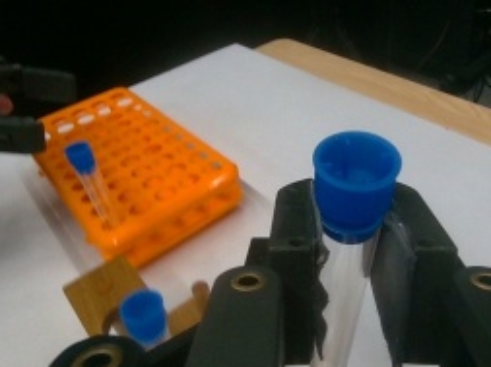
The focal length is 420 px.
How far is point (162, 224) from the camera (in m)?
0.323
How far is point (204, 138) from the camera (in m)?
0.484
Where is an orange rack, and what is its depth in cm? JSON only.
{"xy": [144, 169], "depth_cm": 37.1}
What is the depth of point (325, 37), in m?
1.693
